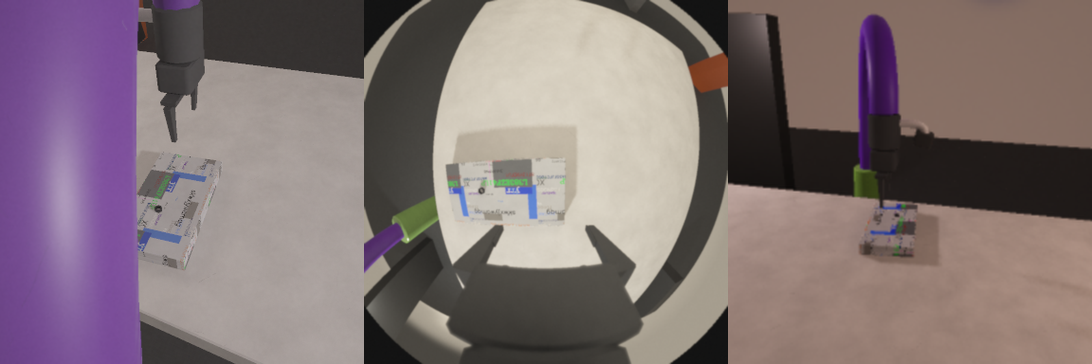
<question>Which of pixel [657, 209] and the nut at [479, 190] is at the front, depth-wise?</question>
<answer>the nut at [479, 190]</answer>
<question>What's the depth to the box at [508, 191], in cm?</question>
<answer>19.4 cm</answer>
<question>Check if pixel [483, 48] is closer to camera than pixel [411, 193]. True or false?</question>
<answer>true</answer>
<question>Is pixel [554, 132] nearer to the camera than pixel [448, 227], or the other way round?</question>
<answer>pixel [554, 132]</answer>
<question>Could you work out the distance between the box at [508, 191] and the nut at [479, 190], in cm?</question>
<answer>4.6 cm</answer>
